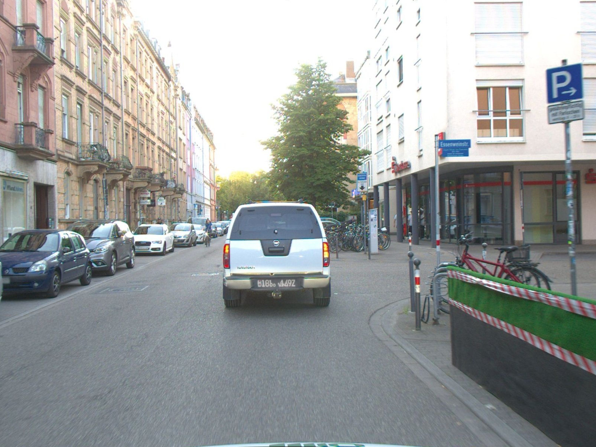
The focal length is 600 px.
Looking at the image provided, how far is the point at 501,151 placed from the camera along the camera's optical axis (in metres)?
22.7

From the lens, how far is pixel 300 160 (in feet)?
145

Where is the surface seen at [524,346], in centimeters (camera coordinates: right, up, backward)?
(182, -94, -486)

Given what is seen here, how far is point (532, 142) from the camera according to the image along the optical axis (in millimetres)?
22782

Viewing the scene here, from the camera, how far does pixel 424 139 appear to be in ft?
85.2

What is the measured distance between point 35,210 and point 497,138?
1848 cm

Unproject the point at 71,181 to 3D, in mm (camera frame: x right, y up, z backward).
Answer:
(-11147, 1970, -29405)

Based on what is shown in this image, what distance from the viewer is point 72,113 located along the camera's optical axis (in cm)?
2939

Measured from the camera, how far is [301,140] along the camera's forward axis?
148ft

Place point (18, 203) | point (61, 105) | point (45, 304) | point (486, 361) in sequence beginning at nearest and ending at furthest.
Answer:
point (486, 361)
point (45, 304)
point (18, 203)
point (61, 105)

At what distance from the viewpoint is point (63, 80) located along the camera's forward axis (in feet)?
92.0

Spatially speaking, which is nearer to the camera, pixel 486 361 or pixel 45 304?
pixel 486 361

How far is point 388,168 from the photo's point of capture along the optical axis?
110 feet

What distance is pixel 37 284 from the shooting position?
496 inches

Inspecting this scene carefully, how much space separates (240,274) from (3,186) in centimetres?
1527

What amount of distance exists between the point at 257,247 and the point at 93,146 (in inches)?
931

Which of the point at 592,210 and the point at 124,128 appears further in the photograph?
the point at 124,128

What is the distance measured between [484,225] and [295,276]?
18.6 metres

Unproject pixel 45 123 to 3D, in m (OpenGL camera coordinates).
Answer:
(-11.08, 4.17, -26.10)

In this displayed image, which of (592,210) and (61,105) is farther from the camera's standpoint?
(61,105)

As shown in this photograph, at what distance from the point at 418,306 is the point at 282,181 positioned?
3626 cm

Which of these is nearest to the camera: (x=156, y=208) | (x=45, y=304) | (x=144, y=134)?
(x=45, y=304)

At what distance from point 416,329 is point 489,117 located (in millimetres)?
16417
